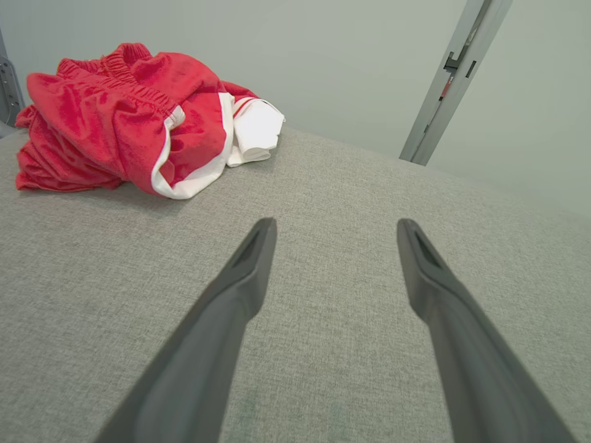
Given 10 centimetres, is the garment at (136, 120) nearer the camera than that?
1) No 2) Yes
1
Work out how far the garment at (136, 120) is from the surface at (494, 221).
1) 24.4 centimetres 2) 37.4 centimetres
2
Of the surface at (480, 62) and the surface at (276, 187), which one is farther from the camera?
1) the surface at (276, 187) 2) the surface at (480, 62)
2
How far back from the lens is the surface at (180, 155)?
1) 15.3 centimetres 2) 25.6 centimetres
2
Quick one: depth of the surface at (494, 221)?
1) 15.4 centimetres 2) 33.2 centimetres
2
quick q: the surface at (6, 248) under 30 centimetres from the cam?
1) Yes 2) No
1
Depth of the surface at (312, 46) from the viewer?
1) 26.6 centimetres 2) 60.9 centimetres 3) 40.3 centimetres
2
